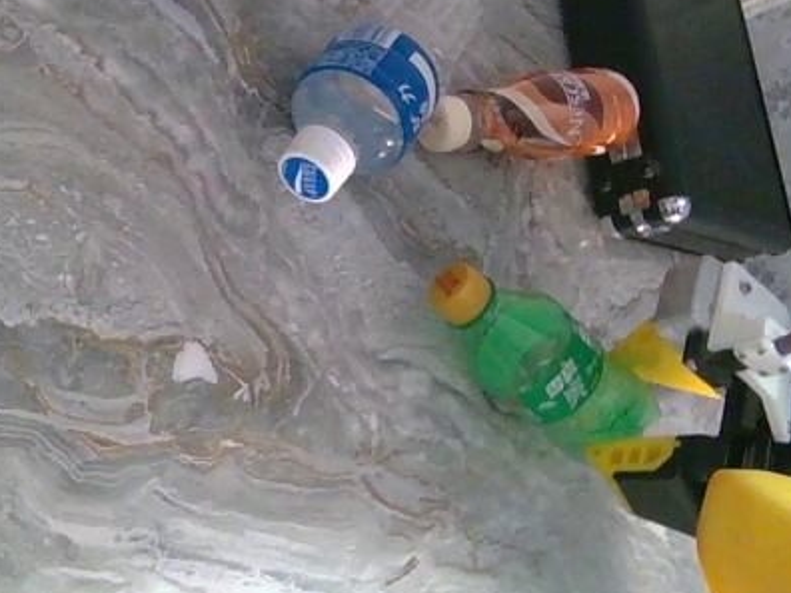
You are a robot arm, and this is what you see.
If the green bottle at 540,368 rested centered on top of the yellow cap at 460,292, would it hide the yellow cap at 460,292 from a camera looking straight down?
yes
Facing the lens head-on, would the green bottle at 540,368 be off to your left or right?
left
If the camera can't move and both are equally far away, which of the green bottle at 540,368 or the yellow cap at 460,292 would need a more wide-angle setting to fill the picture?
the green bottle
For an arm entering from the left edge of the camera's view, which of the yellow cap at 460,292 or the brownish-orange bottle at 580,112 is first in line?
the yellow cap
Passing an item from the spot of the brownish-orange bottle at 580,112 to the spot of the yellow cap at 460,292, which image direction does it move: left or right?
left
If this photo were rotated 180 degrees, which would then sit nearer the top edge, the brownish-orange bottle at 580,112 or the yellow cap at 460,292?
the yellow cap
